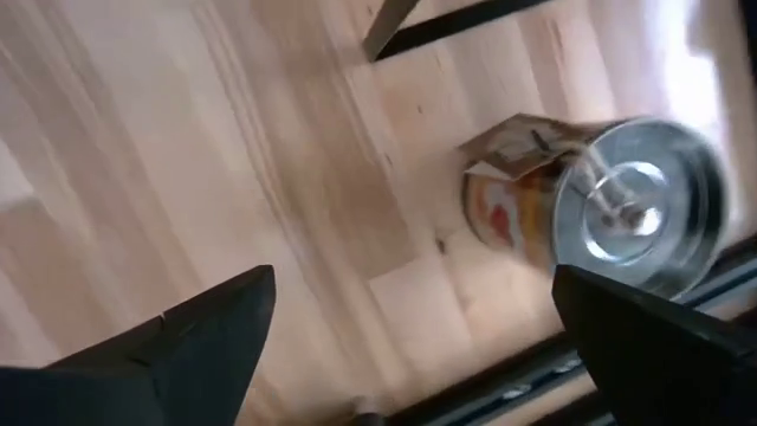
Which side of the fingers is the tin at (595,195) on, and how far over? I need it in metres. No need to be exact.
right by 0.07 m

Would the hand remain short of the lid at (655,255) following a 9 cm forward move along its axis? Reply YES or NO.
NO

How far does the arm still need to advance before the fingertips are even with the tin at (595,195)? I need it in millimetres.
about 42 mm

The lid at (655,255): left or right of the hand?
right

